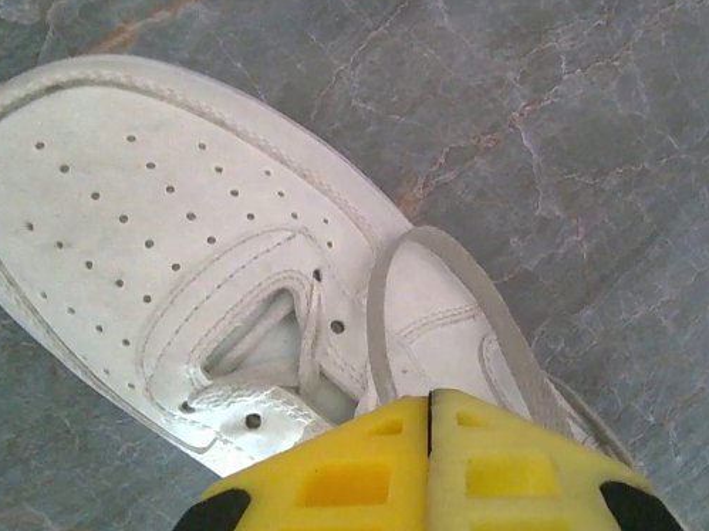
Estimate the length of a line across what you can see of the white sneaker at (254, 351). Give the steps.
Real size ≈ 8.4 cm
Edges: (183, 449), (374, 187)
Size in the image = sqrt((374 - 183)^2 + (449 - 187)^2) = 324 px
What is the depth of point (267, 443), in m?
0.129
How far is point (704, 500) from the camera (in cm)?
29.7
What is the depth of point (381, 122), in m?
0.212
